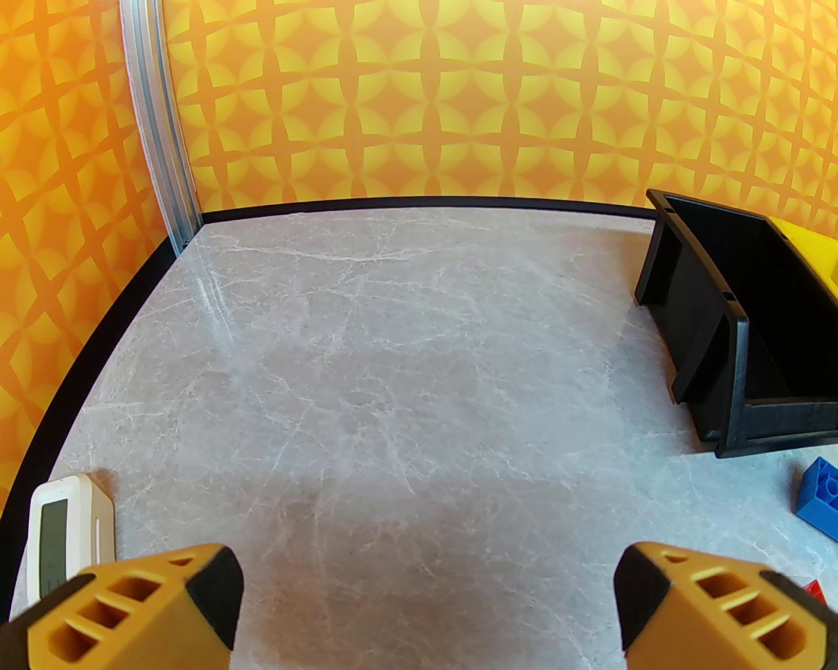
The hand-frame displacement from the fingertips to the black bin at (x=746, y=319) is 6.4 in right, 0.9 in up and 3.2 in forward.
